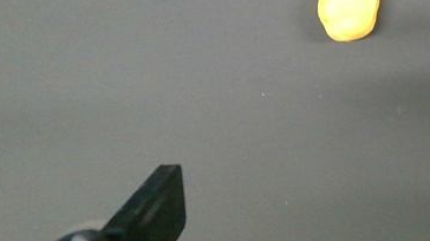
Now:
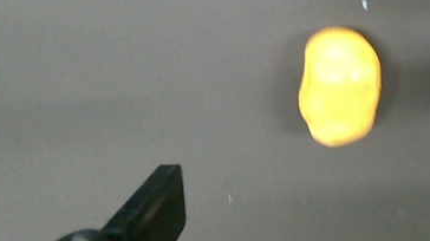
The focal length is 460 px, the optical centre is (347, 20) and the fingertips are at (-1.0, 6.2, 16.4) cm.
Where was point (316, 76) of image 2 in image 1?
out of view
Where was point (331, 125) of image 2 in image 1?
[343, 23]
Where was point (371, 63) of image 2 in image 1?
out of view
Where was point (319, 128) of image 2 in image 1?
[333, 25]
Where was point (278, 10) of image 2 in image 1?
out of view
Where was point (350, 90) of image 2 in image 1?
out of view
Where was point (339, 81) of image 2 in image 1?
out of view
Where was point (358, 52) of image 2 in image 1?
out of view
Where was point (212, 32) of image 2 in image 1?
out of view
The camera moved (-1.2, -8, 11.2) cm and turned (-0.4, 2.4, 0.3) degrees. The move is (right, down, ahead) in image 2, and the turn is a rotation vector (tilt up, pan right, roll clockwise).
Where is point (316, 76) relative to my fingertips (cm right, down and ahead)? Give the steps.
Match in image 1: out of view, so can't triangulate
Depth ≈ 34.6 cm
Right of the camera = (x - centre x) × depth / focal length = (316 - 347) × 34.6 / 460 = -2.3 cm
Down from the camera = (y - centre y) × depth / focal length = (76 - 20) × 34.6 / 460 = 4.2 cm
Offset = (right, down, depth) - fingertips = (-2.3, 4.2, 34.6) - (-1.0, 6.2, 16.4) = (-1.3, -2.0, 18.2) cm
Would the fingertips close on that exact spot? no
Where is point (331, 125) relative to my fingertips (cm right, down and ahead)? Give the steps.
Match in image 1: (343, 23)
Lens distortion: small
Corrected for the turn = (343, 23) rotated by (0.4, -2.4, -0.3) degrees = (324, 20)
Disparity in y = 20 - 125 = -105 px
Pixels from centre = 20 - 20 = 0 px
Depth = (focal length × move down - pixels from centre × move ahead) / disparity = (460 × (-8) - 0 × 11.2) / (-105) = (-3680 - 0) / (-105) = -3680 / (-105) = 35.0 cm
Right of the camera = (x - centre x) × depth / focal length = (331 - 347) × 35.0 / 460 = -1.2 cm
Down from the camera = (y - centre y) × depth / focal length = (125 - 20) × 35.0 / 460 = 8.0 cm
Offset = (right, down, depth) - fingertips = (-1.2, 8.0, 35.0) - (-1.0, 6.2, 16.4) = (-0.2, 1.8, 18.6) cm
Would the fingertips close on that exact spot? no
